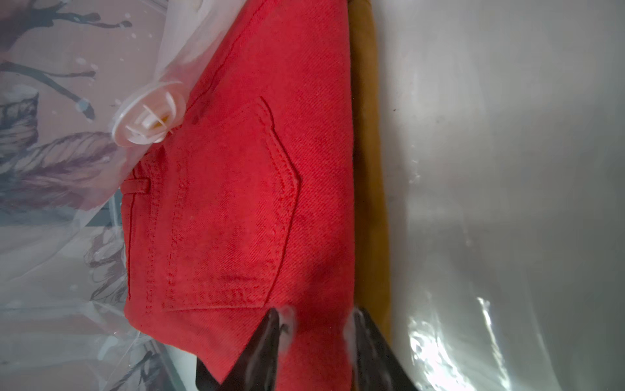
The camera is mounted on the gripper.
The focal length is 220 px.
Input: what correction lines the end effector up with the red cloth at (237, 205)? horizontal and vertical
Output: Left by 2.0 inches / up by 0.7 inches
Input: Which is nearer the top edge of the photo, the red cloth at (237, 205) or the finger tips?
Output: The red cloth at (237, 205)
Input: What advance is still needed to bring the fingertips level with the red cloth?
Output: 2.4 inches
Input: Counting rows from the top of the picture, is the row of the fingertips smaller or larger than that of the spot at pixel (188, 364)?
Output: Smaller
